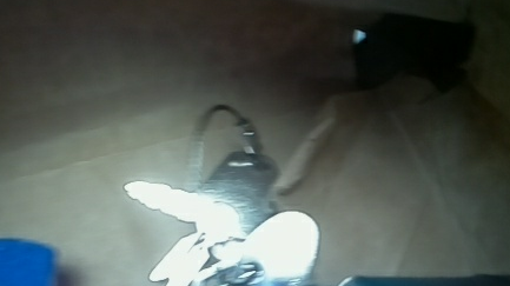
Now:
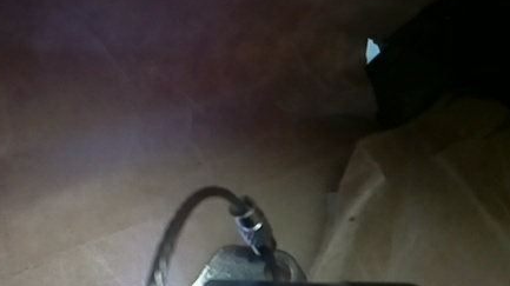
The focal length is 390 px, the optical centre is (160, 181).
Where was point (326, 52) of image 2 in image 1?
[326, 34]
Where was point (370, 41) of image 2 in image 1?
[356, 30]
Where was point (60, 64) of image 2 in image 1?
[153, 38]
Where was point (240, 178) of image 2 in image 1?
[255, 114]
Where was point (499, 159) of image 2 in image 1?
[428, 118]
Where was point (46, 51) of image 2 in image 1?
[145, 30]
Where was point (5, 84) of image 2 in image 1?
[121, 48]
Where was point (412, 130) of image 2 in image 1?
[378, 92]
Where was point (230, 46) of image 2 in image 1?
[258, 29]
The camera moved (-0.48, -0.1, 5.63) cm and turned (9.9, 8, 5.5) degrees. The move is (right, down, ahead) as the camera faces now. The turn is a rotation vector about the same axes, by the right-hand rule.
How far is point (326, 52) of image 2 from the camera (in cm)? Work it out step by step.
Same point in image 1: (326, 34)
Lens distortion: small
Without the rotation = (326, 34) rotated by (-9.9, -8, -5.5) degrees = (248, 100)
Shift in x = 248 - 326 = -78 px
Pixels from centre = 248 - 160 = 88 px
Depth = (focal length * move right - pixels from centre * move ahead) / shift = (390 * (-0.48) - 88 * 5.63) / (-78) = (-187.2 - 495.44) / (-78) = -682.64 / (-78) = 8.8 cm
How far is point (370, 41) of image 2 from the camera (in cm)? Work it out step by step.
Same point in image 1: (356, 30)
Lens distortion: too large to triangulate
Depth by eye ~ 8.8 cm
